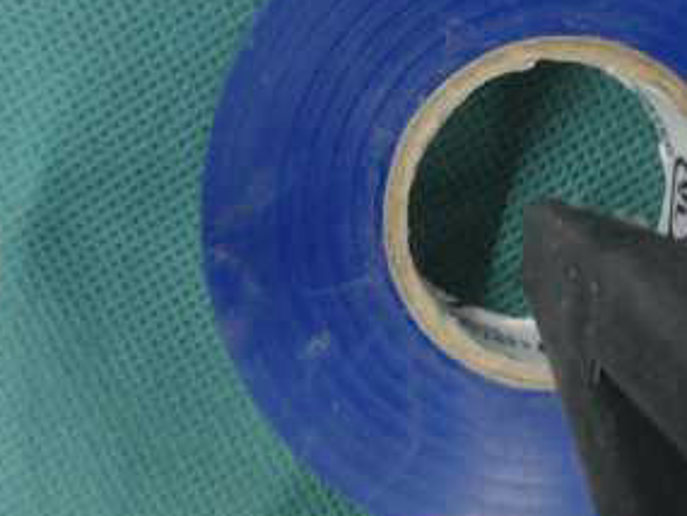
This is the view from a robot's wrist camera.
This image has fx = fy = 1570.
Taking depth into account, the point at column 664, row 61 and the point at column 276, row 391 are 52 mm apart.
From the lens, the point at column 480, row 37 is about 156 mm away.
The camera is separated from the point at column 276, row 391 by 162 mm.
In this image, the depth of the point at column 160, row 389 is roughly 178 mm.
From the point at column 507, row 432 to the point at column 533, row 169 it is 30 mm.
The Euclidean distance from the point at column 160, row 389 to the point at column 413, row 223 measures 34 mm.
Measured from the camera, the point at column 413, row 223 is 176 mm away.
